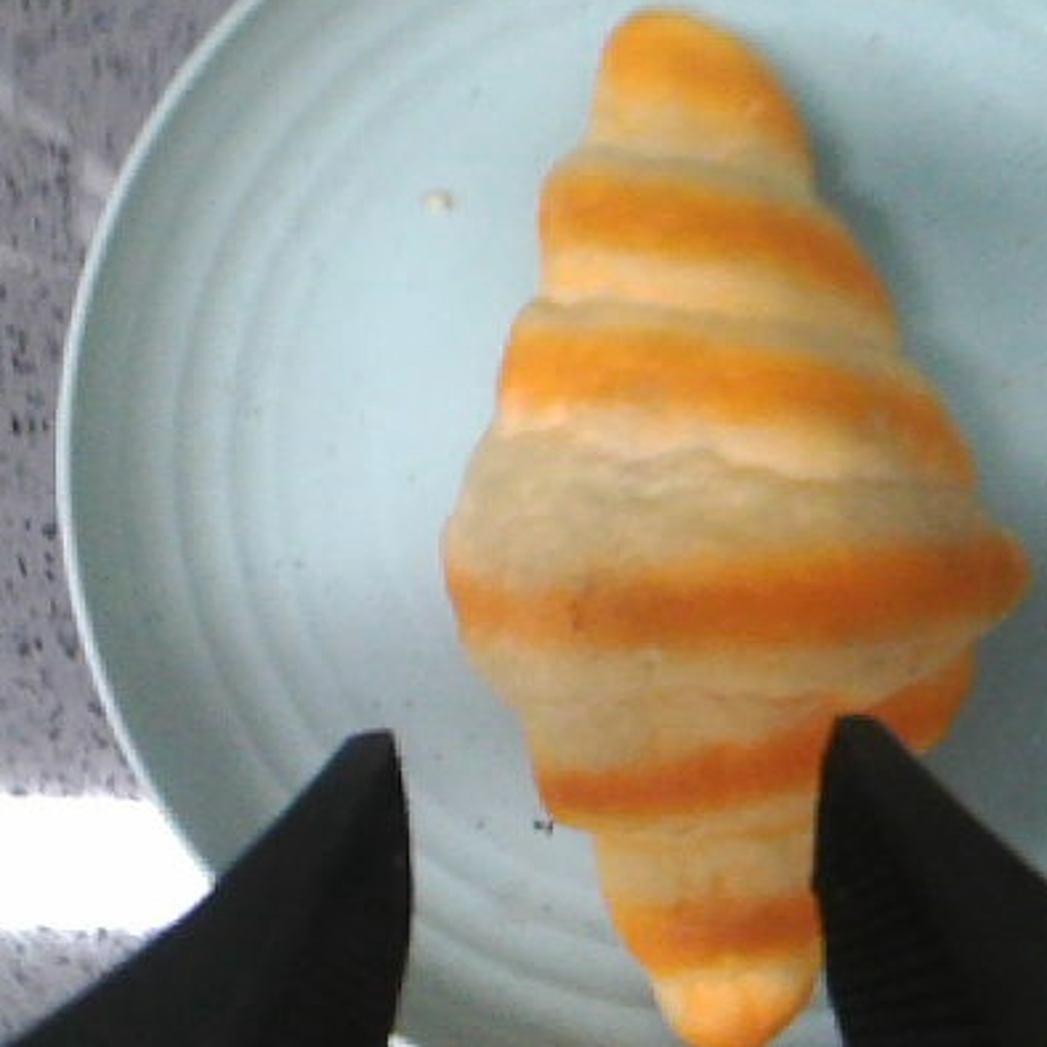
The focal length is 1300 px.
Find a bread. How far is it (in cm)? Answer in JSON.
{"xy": [721, 540], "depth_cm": 17.1}
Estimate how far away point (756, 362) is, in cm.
18.2
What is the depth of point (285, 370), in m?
0.215
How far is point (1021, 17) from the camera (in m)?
0.218
